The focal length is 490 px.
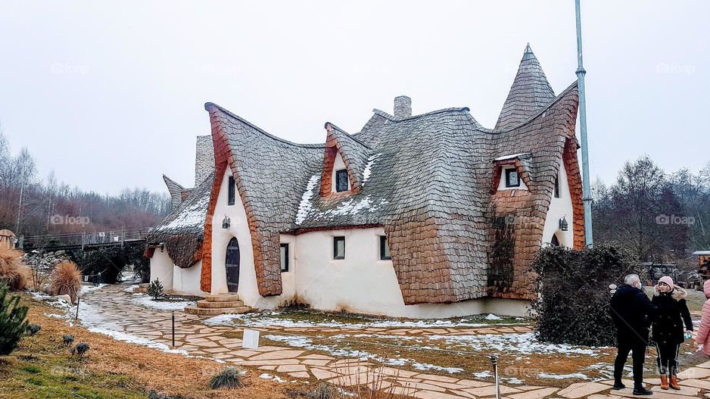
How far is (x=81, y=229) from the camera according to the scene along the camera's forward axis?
52.5m

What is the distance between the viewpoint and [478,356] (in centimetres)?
798

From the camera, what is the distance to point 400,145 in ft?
54.4

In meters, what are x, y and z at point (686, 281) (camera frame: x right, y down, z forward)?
(17.28, 4.25, 25.28)

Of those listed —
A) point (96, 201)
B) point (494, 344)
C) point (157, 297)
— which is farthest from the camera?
point (96, 201)

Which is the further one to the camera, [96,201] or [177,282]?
[96,201]

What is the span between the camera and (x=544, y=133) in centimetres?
1381

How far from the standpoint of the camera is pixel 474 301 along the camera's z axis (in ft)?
43.9

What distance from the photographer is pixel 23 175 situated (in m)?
47.4

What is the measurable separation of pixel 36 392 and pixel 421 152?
12.0 metres

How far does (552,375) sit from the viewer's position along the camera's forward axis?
6.65 m

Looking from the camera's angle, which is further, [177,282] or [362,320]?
[177,282]

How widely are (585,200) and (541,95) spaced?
7.56 m

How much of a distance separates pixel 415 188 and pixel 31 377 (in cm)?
1007

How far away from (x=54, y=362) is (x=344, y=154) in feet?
35.9

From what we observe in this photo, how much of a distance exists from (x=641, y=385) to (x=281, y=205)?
12.0m

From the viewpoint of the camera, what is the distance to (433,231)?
12.4 metres

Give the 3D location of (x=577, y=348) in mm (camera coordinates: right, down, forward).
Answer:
(3900, 2617, 8536)

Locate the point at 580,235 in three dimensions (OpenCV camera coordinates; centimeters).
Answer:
(714, 115, 1535)

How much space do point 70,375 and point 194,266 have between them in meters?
14.1

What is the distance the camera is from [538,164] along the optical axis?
13466 millimetres

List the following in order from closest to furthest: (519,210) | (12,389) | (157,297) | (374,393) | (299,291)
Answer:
(374,393), (12,389), (519,210), (299,291), (157,297)

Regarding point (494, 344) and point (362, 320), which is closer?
point (494, 344)
